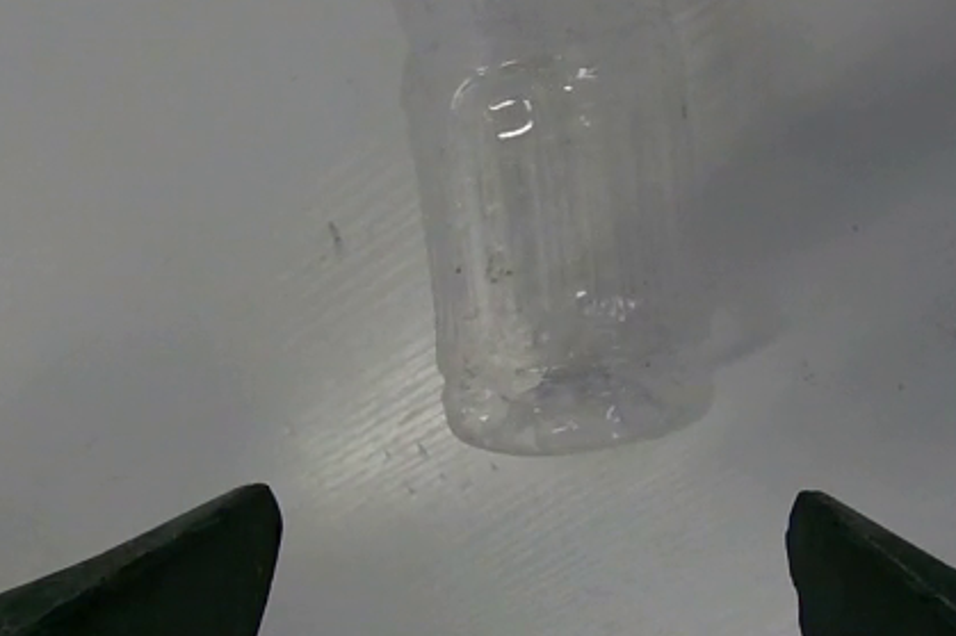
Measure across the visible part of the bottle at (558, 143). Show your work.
Real size ≈ 7.4 cm
Edge pixels: (416, 161), (687, 128)
Size in pixels = √((687 - 416)² + (161 - 128)²) = 273 px
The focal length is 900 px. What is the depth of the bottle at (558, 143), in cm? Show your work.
Distance from the camera = focal length × real size / size in pixels = 900 × 7.4 / 273 = 24.4 cm
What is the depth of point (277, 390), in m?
0.270
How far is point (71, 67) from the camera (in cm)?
25.8
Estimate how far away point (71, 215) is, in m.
0.270
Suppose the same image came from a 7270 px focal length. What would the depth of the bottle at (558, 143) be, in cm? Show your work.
Distance from the camera = focal length × real size / size in pixels = 7270 × 7.4 / 273 = 197.1 cm
